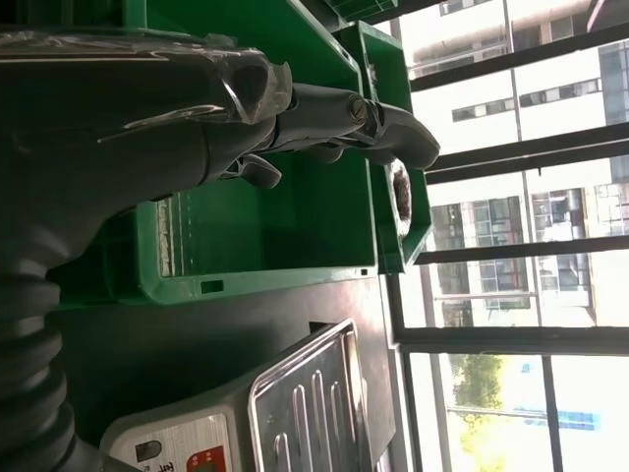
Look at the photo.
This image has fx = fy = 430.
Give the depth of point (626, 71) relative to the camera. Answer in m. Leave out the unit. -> 2.05
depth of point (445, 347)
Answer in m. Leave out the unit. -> 2.32
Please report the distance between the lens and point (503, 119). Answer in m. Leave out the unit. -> 2.29
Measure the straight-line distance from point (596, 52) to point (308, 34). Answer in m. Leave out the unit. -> 2.26
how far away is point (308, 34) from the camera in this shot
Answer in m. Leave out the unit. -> 0.47
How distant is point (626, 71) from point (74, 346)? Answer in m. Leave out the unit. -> 2.59
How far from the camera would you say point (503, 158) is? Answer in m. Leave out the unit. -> 2.23
